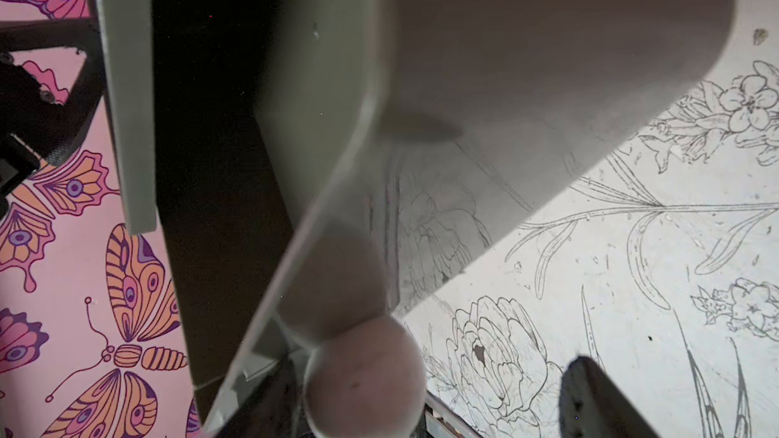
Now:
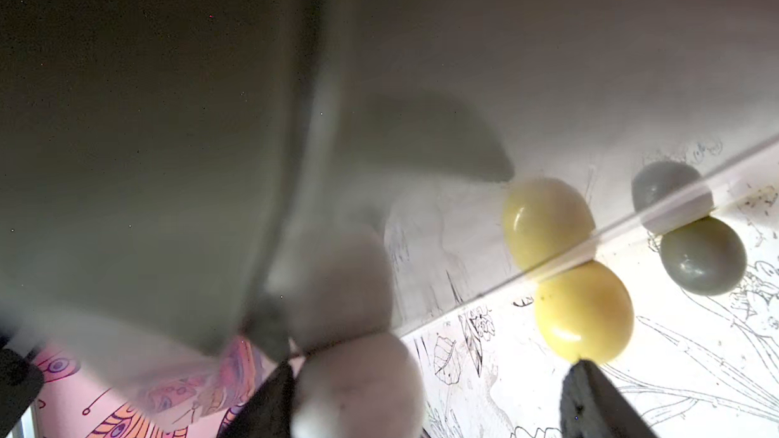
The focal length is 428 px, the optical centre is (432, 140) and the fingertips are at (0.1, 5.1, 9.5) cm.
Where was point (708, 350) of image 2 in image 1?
[580, 176]
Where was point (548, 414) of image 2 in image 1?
[479, 287]
